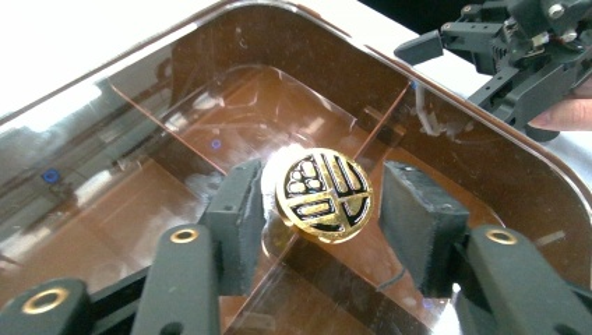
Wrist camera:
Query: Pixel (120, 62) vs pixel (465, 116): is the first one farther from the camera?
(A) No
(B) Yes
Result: (A)
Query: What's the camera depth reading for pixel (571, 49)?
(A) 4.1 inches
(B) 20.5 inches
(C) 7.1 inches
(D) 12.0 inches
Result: (C)
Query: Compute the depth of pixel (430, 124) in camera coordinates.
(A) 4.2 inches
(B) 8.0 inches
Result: (B)
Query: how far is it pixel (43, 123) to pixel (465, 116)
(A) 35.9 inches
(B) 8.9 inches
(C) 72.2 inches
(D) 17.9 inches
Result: (B)
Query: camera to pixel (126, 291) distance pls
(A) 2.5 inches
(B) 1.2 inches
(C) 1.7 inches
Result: (A)
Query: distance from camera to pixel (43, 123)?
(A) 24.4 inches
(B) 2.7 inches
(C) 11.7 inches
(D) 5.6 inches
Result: (D)
